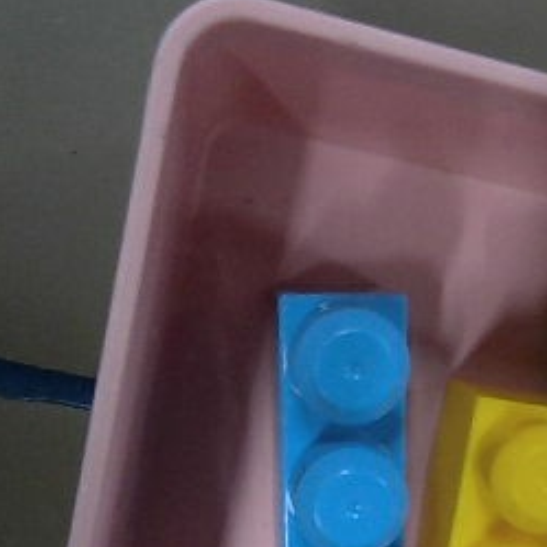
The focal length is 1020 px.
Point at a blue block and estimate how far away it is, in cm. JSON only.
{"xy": [343, 343], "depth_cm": 24.1}
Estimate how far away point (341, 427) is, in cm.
25.5
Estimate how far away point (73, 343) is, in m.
0.303
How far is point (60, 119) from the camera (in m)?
0.295
